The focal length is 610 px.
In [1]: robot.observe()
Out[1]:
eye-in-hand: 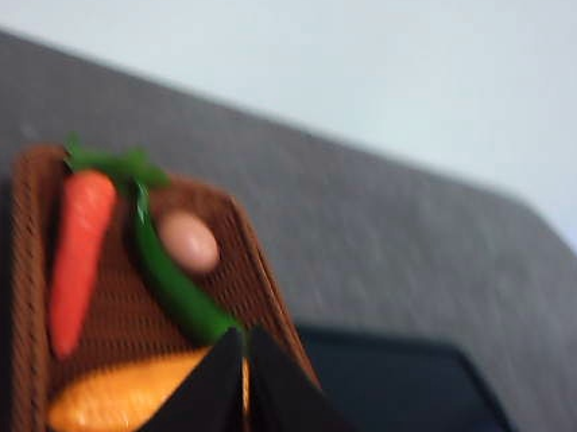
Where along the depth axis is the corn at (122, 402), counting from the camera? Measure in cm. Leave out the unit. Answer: 34
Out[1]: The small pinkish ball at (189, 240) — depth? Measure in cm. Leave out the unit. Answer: 49
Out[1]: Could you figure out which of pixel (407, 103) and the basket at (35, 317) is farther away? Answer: pixel (407, 103)
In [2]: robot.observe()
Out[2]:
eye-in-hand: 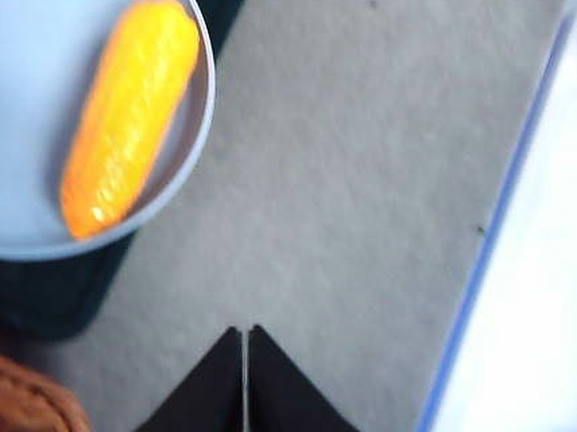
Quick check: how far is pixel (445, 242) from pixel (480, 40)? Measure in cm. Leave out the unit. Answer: 14
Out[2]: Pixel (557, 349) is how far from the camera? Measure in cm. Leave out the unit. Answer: 42
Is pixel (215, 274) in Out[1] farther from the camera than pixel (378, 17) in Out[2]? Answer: Yes
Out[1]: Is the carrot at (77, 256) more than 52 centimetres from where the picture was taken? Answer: No
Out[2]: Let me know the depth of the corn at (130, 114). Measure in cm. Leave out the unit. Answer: 33
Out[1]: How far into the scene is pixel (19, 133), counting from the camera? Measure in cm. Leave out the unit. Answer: 56
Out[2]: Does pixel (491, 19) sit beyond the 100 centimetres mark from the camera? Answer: No
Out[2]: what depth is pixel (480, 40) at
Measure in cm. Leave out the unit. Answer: 43
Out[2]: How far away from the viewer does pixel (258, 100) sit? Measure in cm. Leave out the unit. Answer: 39
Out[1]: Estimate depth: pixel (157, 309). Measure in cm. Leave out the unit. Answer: 47
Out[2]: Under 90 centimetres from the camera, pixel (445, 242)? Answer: Yes
